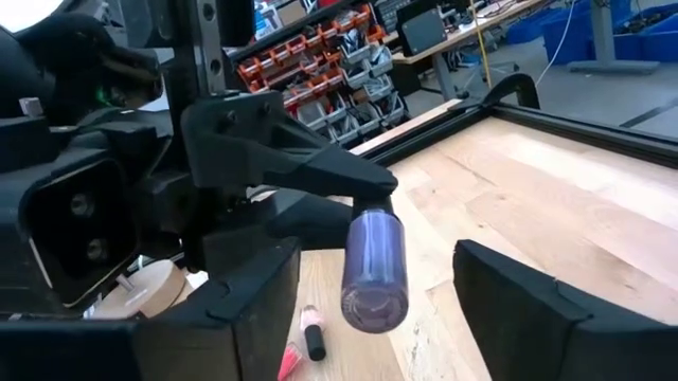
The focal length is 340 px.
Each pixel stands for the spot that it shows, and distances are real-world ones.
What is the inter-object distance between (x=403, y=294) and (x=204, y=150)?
0.281 ft

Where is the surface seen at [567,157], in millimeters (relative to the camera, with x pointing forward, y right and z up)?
(400, 268, 42)

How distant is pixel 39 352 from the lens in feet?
0.12

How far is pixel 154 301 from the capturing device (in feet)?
1.62

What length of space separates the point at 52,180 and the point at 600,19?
10.727ft

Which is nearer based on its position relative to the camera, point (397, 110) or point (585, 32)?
point (397, 110)

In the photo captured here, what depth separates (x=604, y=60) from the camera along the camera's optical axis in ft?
8.37

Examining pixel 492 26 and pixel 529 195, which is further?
pixel 492 26

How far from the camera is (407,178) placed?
0.54 metres

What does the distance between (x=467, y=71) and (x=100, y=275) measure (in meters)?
3.92

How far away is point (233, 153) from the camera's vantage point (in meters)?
0.13

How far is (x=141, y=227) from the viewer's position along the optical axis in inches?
5.57

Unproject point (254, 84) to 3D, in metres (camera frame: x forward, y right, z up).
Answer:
(2.200, -0.554, 0.702)

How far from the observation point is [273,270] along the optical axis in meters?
0.08

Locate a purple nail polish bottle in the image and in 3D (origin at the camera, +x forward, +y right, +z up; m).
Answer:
(375,269), at (0.085, 0.009, -0.019)

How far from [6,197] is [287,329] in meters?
0.09

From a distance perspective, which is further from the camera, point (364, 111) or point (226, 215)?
point (364, 111)

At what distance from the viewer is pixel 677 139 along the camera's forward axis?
31.9 cm
